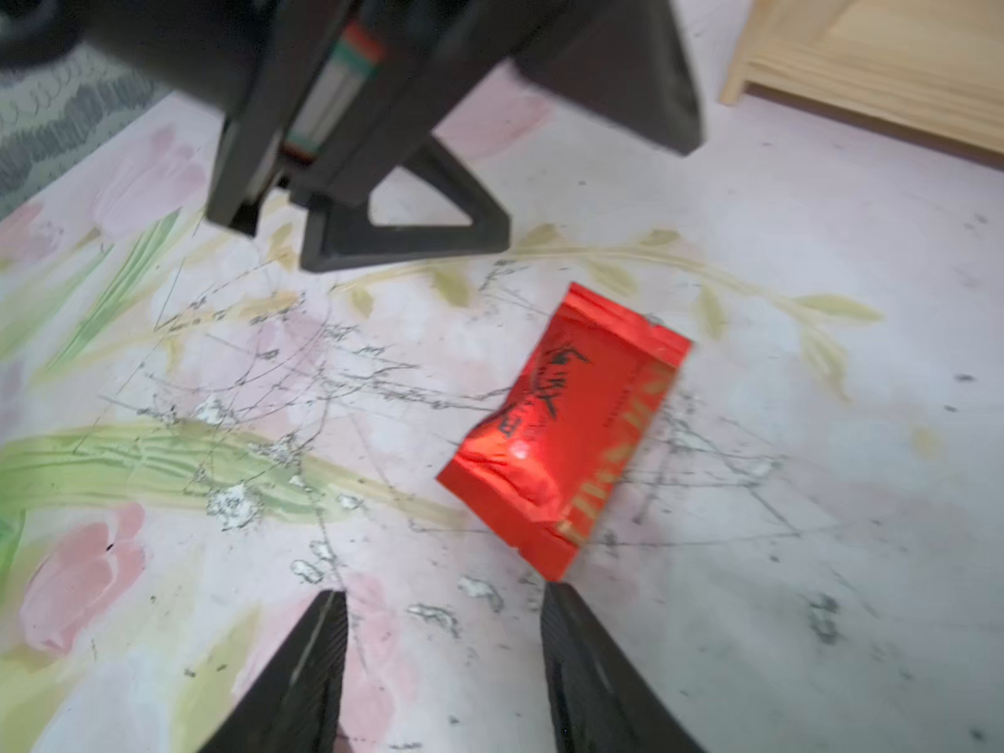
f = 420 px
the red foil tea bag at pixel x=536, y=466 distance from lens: 156 millimetres
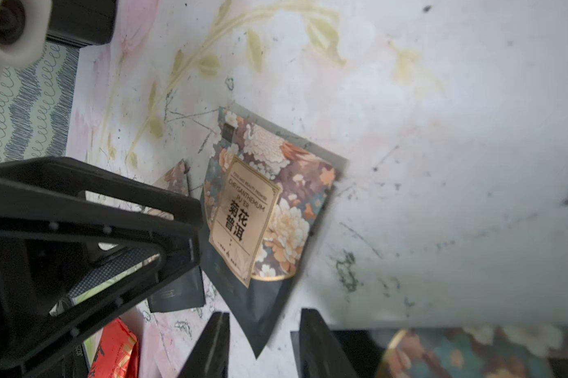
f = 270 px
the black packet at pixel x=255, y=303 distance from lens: 131 millimetres
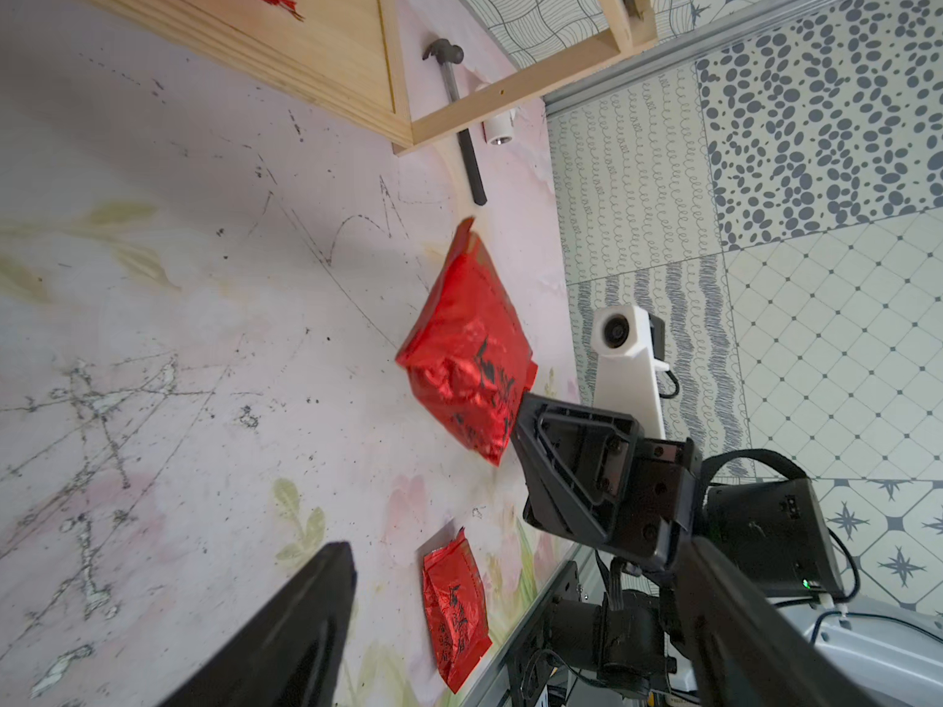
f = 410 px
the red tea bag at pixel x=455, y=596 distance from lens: 340 millimetres
